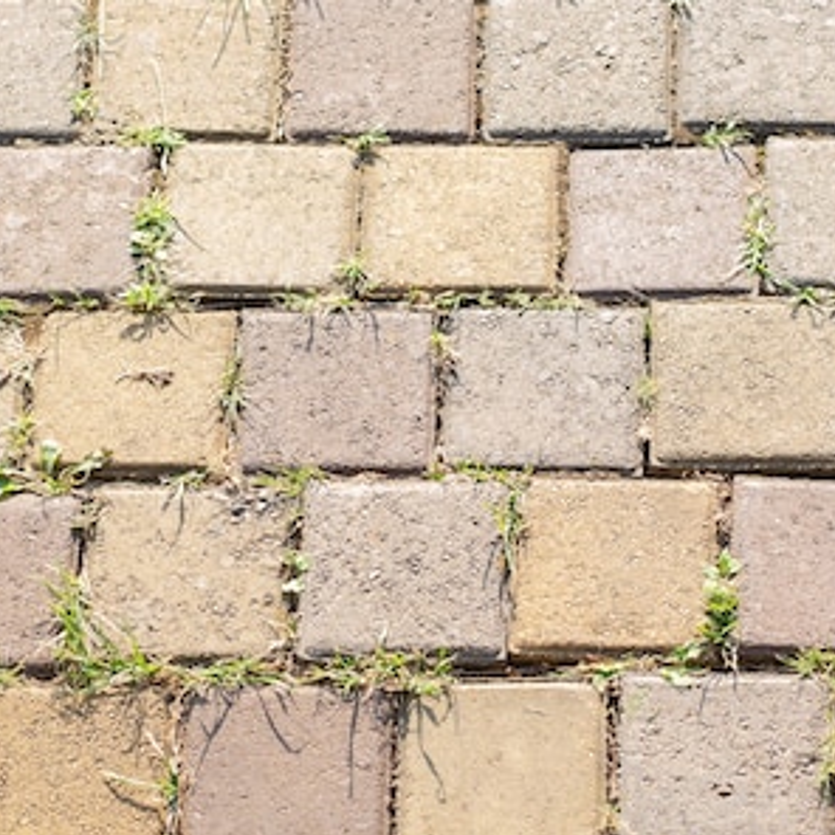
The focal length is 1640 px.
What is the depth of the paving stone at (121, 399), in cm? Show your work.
Edges: (33, 388), (227, 388)
Actual size ≈ 31.8 cm
Size in pixels = 227 - 33 = 194 px
Depth = focal length · actual size / size in pixels = 1640 · 31.8 / 194 = 268.8 cm
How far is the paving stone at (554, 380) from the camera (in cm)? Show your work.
Edges: (442, 380), (644, 380)
Actual size ≈ 32.8 cm
Size in pixels = 644 - 442 = 202 px
Depth = focal length · actual size / size in pixels = 1640 · 32.8 / 202 = 266.3 cm
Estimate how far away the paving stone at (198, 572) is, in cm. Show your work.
Edges: (80, 575), (283, 576)
Actual size ≈ 32.3 cm
Size in pixels = √((283 - 80)² + (576 - 575)²) = 203 px
Depth = focal length · actual size / size in pixels = 1640 · 32.3 / 203 = 260.9 cm
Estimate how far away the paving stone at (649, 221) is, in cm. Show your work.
Edges: (567, 221), (746, 221)
Actual size ≈ 30.0 cm
Size in pixels = 746 - 567 = 179 px
Depth = focal length · actual size / size in pixels = 1640 · 30.0 / 179 = 274.9 cm
